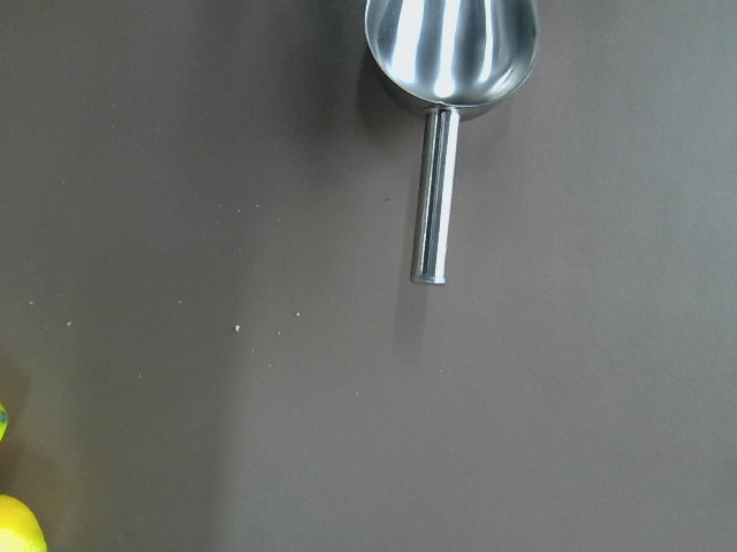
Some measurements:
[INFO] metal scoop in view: Yes
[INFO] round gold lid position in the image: Not found
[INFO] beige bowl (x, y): No beige bowl visible
